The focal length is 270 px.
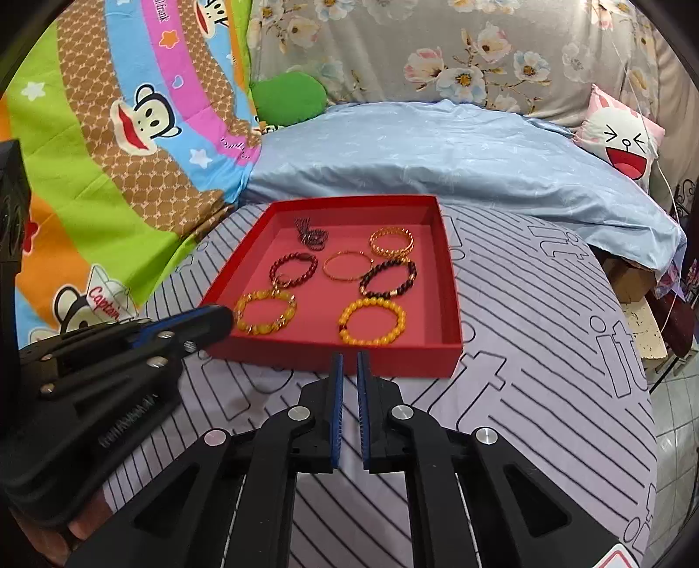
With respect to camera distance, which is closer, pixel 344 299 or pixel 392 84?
pixel 344 299

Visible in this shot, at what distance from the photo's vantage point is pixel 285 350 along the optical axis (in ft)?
0.68

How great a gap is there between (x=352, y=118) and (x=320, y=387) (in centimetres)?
103.5

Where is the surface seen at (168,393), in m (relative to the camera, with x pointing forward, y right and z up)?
(0.066, -0.056, -0.031)

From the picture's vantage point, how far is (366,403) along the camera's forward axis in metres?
0.09

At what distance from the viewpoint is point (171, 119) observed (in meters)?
0.45

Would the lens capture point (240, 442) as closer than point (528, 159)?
Yes

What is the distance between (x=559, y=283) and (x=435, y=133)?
56.6 centimetres

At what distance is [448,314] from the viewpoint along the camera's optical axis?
22.7cm

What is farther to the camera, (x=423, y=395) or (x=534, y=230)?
(x=534, y=230)

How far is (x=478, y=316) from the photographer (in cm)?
25.0

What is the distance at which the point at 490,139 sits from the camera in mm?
594

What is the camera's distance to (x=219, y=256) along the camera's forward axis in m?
0.39

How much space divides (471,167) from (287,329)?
0.44 m

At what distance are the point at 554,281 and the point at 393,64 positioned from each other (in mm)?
1122

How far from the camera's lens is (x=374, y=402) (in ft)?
0.29

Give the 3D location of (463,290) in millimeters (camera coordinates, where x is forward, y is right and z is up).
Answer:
(276, 123, 3)

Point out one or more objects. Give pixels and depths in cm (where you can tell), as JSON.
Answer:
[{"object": "pale blue quilt", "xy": [437, 149], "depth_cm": 52.7}, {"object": "pink face pillow", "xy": [621, 136]}, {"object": "cartoon monkey sheet", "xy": [109, 144]}, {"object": "green cushion", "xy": [291, 98], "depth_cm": 88.5}, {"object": "lilac striped cover", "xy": [546, 350], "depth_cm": 20.7}, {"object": "red tray", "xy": [450, 280], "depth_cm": 23.3}]
